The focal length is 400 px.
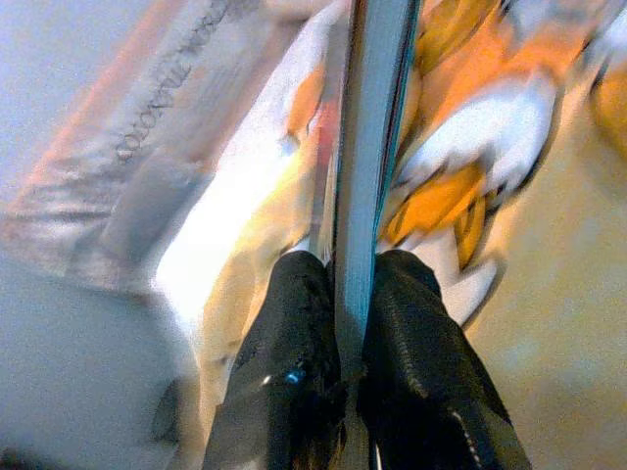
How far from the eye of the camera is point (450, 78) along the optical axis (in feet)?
1.088

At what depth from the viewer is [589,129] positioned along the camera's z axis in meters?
0.194

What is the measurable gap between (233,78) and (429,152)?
712mm

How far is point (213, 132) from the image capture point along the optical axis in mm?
889

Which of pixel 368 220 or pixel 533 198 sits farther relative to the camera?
pixel 533 198

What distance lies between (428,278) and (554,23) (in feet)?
0.942

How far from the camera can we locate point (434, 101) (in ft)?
1.082

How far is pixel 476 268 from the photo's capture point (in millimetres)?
194

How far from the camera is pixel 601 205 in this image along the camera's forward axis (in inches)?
6.49

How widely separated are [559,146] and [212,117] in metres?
0.801

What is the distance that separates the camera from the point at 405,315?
6.5cm

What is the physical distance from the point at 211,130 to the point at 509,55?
71.4 centimetres

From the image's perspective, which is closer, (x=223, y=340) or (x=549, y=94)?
(x=549, y=94)

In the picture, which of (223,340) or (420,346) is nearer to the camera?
(420,346)

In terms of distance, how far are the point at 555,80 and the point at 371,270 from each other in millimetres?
232

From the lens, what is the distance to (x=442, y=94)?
0.327 metres

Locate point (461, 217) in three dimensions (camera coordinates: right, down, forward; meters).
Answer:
(0.084, -0.008, 0.224)

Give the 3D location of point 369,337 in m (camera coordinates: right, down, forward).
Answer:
(0.010, 0.018, 0.069)

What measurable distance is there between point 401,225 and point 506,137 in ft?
0.270

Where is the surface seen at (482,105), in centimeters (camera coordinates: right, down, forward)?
(11.7, -8.9, 27.5)

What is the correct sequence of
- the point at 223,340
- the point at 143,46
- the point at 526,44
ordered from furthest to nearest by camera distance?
the point at 143,46
the point at 223,340
the point at 526,44

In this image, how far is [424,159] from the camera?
28.9 cm

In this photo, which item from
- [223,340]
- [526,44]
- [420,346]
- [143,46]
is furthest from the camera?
[143,46]
